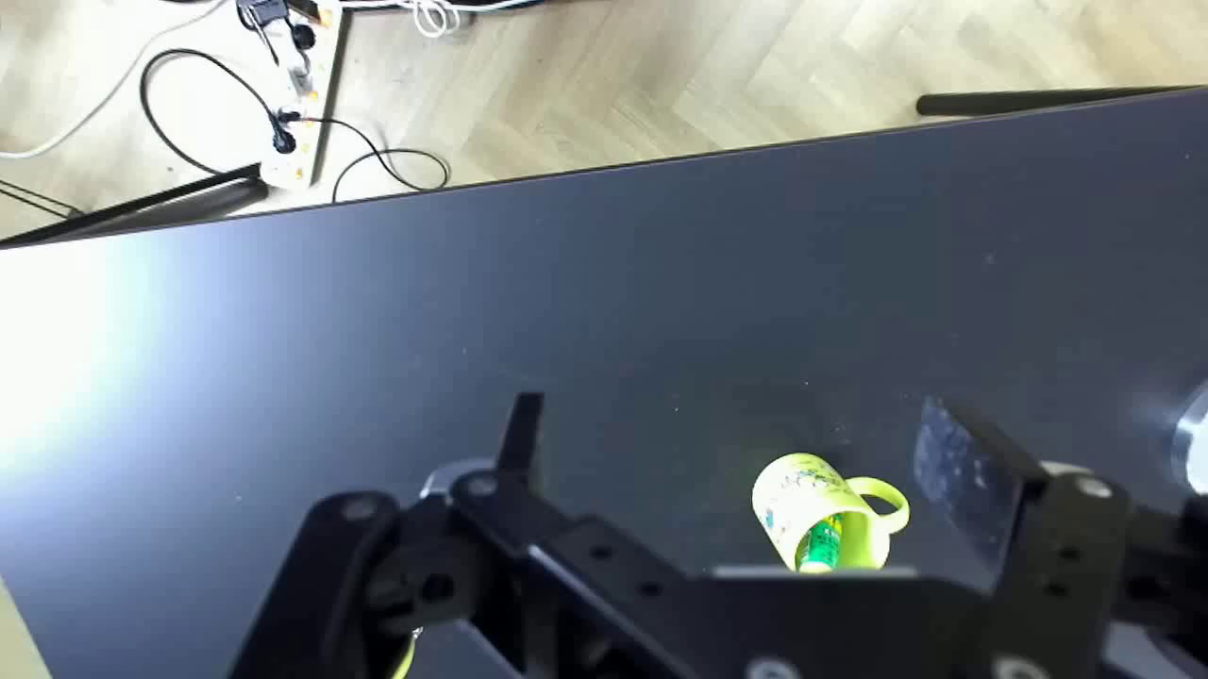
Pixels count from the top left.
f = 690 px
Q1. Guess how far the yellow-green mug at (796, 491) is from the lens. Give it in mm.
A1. Its depth is about 597 mm.

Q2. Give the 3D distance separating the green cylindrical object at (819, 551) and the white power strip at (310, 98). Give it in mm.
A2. It's about 1079 mm.

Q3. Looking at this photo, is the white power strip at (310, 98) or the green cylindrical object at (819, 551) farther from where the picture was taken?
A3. Looks like the white power strip.

